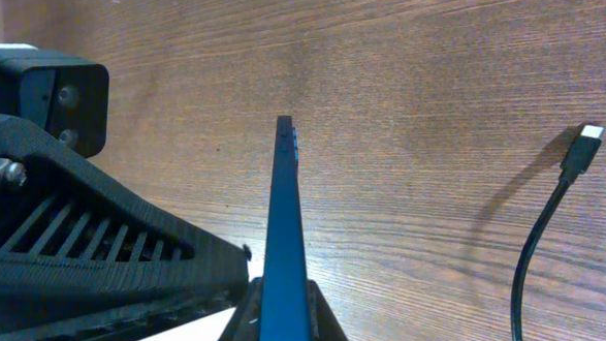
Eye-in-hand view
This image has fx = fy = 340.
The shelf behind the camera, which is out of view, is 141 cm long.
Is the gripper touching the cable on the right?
No, it isn't touching it
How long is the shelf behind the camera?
141 cm
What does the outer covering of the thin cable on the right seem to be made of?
Black plastic or rubber
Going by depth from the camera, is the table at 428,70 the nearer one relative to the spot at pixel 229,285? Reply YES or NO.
NO.
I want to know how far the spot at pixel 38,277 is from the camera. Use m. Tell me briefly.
0.060 metres, roughly.
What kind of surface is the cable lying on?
It is lying on a brown surface with a wood grain.
